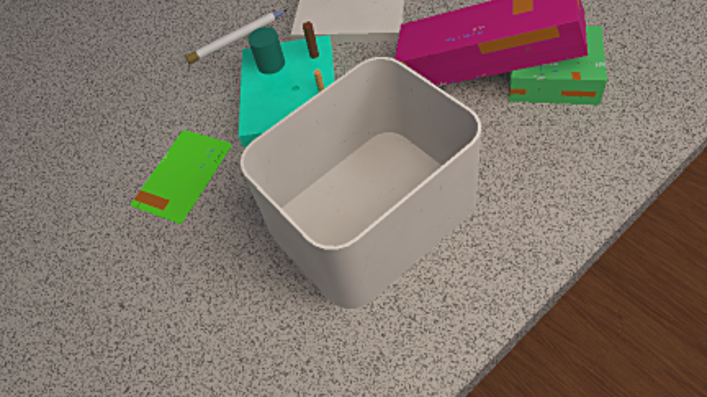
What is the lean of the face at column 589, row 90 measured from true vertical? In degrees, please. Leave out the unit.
0
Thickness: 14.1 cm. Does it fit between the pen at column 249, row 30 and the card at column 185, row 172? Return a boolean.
false
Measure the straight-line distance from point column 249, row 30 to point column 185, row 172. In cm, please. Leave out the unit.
17.3
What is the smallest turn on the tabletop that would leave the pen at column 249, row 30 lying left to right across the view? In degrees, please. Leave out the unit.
32
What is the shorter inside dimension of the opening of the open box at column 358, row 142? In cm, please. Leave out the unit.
10.3
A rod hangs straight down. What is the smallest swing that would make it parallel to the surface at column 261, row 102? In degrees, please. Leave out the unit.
90
